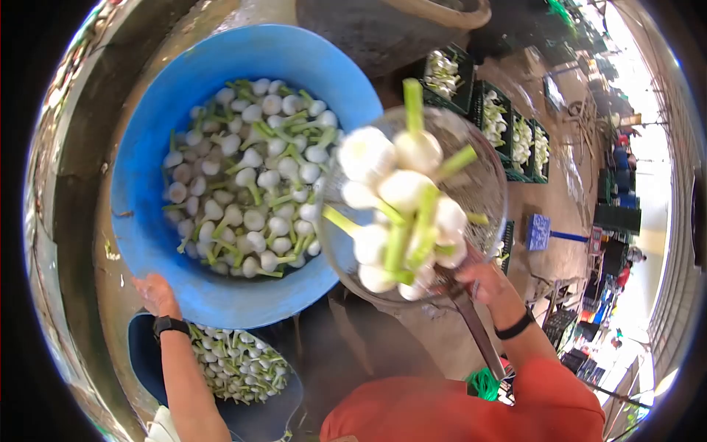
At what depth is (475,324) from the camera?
32.1 cm

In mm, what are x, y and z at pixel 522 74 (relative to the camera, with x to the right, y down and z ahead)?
(1673, -1532, 1616)

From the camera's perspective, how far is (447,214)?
0.23 meters

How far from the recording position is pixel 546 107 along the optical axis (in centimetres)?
186.0

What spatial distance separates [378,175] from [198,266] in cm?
57.3

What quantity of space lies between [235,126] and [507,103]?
1.58 meters

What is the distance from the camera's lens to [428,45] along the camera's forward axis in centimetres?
54.4

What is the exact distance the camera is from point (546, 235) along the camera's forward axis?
5.644 ft

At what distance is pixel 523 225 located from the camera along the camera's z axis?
5.427 feet

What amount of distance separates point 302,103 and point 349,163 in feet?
1.45

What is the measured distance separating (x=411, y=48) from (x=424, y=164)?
583 mm

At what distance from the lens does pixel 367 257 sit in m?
0.25

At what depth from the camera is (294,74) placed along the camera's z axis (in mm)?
476

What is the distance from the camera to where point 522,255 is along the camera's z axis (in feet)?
5.44

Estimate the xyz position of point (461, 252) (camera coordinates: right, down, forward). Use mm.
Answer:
(135, 49, 298)

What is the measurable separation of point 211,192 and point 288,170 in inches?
8.61

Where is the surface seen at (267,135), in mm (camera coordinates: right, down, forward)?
(-248, -207, 503)

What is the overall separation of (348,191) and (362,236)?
0.177 ft
